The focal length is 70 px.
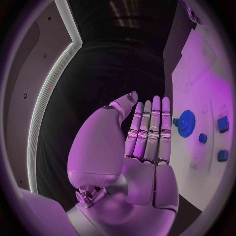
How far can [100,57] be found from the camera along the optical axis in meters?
0.778

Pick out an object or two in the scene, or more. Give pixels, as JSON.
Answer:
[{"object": "gear", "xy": [186, 122]}]

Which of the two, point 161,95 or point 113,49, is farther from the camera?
point 113,49

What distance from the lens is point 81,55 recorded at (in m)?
0.901

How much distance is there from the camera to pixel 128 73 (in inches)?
25.66

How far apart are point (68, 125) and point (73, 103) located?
8.58 inches

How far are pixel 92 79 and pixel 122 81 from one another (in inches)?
14.14

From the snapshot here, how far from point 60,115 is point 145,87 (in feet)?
3.446

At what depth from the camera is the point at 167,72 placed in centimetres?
29.3

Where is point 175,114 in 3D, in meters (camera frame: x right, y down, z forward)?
(0.206, -0.012, 0.192)

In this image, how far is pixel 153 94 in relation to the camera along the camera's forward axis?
56.9cm

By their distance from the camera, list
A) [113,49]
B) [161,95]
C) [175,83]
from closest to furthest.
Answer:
1. [175,83]
2. [161,95]
3. [113,49]

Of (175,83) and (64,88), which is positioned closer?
(175,83)

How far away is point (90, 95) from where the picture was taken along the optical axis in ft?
2.154

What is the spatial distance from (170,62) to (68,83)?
116.2 centimetres

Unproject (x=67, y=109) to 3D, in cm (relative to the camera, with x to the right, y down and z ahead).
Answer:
(-63.4, -8.9, 67.3)

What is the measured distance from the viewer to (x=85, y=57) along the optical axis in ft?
2.780

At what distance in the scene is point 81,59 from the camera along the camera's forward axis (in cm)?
85.9
